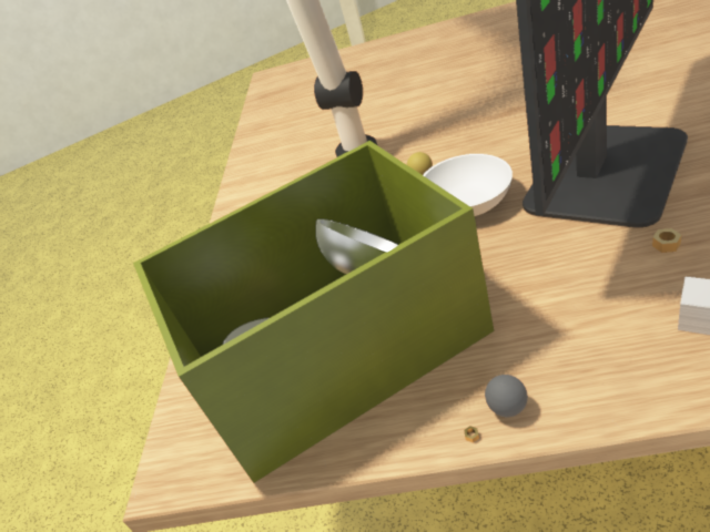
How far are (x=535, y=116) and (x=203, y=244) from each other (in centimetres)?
36.8

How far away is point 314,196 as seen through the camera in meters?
0.704

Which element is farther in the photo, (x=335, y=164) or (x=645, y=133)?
(x=645, y=133)

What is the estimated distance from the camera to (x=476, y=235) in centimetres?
58.1

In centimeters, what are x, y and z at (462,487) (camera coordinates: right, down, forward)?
(21.2, 43.9, 119.8)

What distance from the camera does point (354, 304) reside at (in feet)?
1.800

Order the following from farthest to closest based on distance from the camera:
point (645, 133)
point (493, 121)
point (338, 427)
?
point (493, 121), point (645, 133), point (338, 427)

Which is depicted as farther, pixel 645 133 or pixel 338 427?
pixel 645 133

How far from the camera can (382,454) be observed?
1.925 feet

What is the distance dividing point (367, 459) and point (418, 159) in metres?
0.482

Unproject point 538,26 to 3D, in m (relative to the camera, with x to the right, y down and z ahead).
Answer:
(0.152, -0.199, 0.502)

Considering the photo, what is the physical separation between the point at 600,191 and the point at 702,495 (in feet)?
2.135

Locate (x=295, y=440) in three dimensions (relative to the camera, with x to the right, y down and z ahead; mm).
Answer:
(-59, 173, 599)

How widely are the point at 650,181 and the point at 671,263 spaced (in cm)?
14.7

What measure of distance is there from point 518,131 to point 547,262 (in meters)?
0.319

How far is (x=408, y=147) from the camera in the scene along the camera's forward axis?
1.015m

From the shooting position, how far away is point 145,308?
75.77 inches

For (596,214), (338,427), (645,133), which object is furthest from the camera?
(645,133)

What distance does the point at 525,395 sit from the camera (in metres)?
0.564

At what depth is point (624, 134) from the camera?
86.4 cm

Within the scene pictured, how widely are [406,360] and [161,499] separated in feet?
0.941

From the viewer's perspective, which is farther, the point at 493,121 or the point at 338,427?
the point at 493,121

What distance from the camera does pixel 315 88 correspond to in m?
0.927
